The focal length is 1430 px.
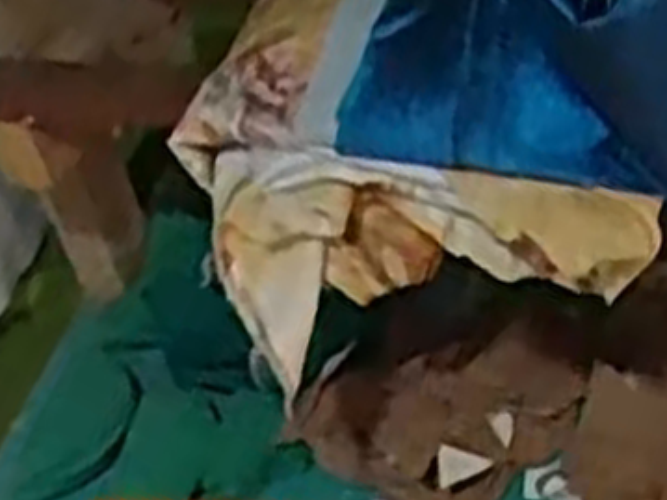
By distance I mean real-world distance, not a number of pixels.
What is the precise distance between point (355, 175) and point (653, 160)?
147 millimetres

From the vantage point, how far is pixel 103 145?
3.469 ft

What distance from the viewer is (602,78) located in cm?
67.0

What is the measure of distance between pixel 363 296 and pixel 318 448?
20.7 centimetres

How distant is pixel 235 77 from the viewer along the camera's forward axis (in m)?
0.746

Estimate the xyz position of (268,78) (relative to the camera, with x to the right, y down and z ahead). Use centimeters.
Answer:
(-3.3, -8.8, 74.2)

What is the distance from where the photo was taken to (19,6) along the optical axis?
0.944 meters

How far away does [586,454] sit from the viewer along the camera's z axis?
3.010 feet

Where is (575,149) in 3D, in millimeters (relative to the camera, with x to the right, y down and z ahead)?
(117, -49, 685)

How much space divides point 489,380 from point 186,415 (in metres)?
0.217

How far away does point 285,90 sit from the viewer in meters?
0.733

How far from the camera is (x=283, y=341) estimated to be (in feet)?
2.467

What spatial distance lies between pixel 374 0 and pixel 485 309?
270 millimetres

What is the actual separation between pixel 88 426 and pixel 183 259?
0.148m

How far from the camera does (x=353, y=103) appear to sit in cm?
70.7

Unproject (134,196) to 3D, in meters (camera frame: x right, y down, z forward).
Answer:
(-0.150, -0.042, 1.117)

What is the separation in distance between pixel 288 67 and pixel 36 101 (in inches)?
8.70

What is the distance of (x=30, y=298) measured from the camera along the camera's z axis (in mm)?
1116
